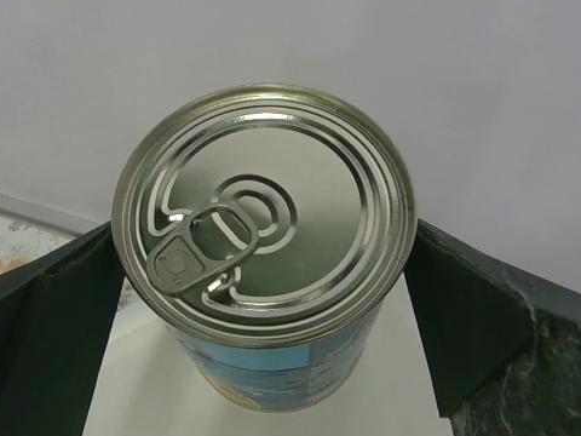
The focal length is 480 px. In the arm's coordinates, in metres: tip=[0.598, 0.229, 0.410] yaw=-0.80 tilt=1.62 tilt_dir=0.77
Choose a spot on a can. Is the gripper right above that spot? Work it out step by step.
Can: at (264, 208)
Going straight down, the gripper lands at: (264, 228)
Offset right in the image ≈ 0.001 m
Offset up in the image ≈ -0.011 m (measured in the arm's xy plane; from this camera angle, the point appears above the landing spot)
Image right, in the arm's axes = (cos(yaw), sin(yaw)) = (cos(-0.80), sin(-0.80)) = (0.697, -0.717)
Image up, in the arm's axes = (-sin(yaw), cos(yaw)) = (0.717, 0.697)
Move = offset right * image right + offset up * image up = 0.001 * (0.697, -0.717) + (-0.011) * (0.717, 0.697) = (-0.007, -0.008) m
Goal = tip + move = (0.598, 0.229) + (-0.007, -0.008) = (0.591, 0.221) m
Distance to move = sqrt((-0.007)^2 + (-0.008)^2) = 0.011 m
Lined up (within 0.02 m)? 0.011 < 0.02, so yes
